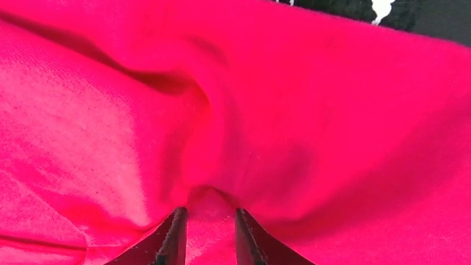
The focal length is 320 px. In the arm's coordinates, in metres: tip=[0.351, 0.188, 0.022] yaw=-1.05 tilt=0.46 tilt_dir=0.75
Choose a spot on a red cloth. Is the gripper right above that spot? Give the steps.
Red cloth: pixel (115, 102)
Where the gripper would land: (210, 213)
Offset right in the image ≈ -0.038 m
Offset up in the image ≈ 0.053 m
Image right, in the arm's axes = (cos(yaw), sin(yaw)) = (cos(-1.05), sin(-1.05)) = (0.498, -0.867)
Image up, in the arm's axes = (-sin(yaw), cos(yaw)) = (0.867, 0.498)
Move = offset right * image right + offset up * image up = -0.038 * (0.498, -0.867) + 0.053 * (0.867, 0.498) = (0.027, 0.059) m
Target = tip + move = (0.351, 0.188) + (0.027, 0.059) = (0.378, 0.247) m
Length of the move = sqrt(0.027^2 + 0.059^2) = 0.065 m
Lined up (within 0.02 m)? 0.065 >= 0.02, so no
